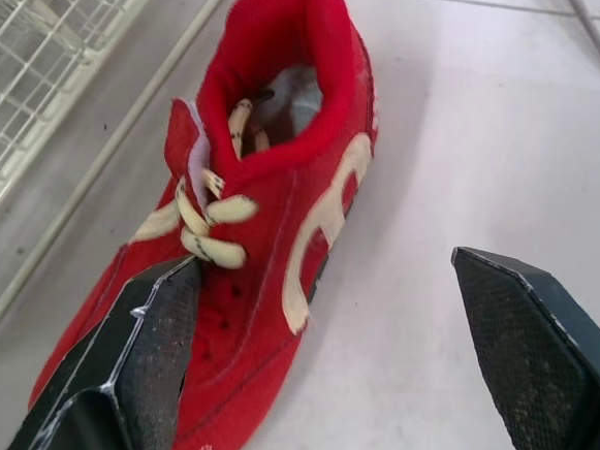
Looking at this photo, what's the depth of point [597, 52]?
Point [597, 52] sits about 0.15 meters away.

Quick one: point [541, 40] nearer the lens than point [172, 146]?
No

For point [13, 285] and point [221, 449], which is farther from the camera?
Probably point [13, 285].

